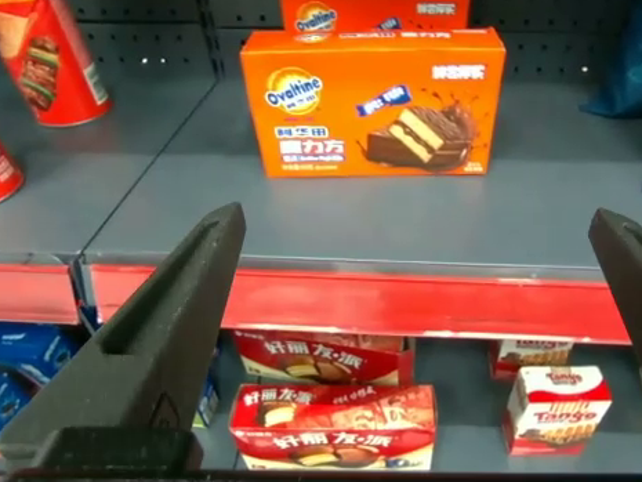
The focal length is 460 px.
[request] State whether the orange box @ (373, 101) lies to the right or left of the can @ (24, 14) as seen in the image.
[reply] right
[request] To reach the red shelf lip @ (2, 293), does the orange box @ (373, 101) need to go left or right, judging by the image?
[reply] left
[request] is a 0.05 m opening between the fingers too small for the orange box @ (373, 101)? (yes/no)
[reply] yes
[request] If someone slid the orange box @ (373, 101) over to the red shelf lip @ (2, 293), would it travel up or down in the frame?
[reply] down
[request] To reach the can @ (24, 14), which vertical direction in the picture must the orange box @ (373, 101) travel?
[reply] up
